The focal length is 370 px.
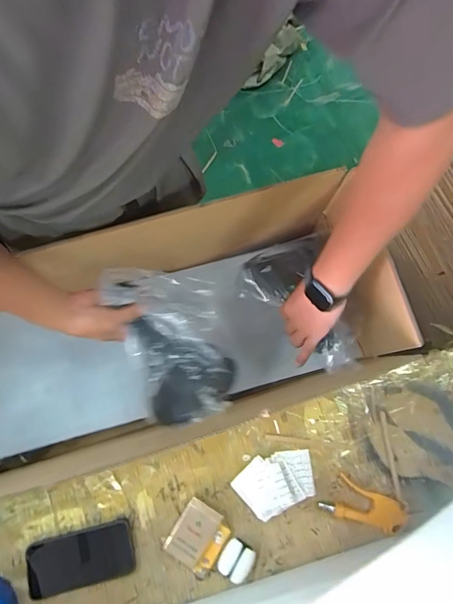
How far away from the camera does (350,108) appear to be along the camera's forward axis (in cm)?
167.7

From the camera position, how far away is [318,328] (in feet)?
1.880

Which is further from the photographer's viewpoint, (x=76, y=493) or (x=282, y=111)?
(x=282, y=111)

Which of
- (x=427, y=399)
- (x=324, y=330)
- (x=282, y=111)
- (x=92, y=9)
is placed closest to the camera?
(x=92, y=9)

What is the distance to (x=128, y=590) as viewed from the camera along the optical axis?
580 mm

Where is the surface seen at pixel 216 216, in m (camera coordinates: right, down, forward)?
(-0.018, -0.159, 0.677)

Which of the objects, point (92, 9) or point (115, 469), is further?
point (115, 469)

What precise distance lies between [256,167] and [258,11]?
1432 mm

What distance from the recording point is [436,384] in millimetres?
644

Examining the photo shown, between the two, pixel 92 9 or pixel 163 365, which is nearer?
pixel 92 9

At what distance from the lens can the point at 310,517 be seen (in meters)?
0.603

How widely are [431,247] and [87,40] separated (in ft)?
2.710

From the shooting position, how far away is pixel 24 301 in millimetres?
509

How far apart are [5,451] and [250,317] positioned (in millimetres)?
520

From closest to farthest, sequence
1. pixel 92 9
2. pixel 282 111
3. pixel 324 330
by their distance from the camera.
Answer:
pixel 92 9 → pixel 324 330 → pixel 282 111

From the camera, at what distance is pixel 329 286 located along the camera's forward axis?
49.2 cm

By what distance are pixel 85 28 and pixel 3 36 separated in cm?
4.6

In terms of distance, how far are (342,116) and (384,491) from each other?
1623 millimetres

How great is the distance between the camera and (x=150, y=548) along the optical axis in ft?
1.944

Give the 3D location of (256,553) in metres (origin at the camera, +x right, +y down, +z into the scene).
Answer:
(0.048, 0.403, 0.585)

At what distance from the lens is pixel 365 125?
1642 mm

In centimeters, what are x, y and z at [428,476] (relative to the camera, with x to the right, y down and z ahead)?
(34.0, 29.4, 61.5)

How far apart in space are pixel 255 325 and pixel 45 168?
1.526 ft
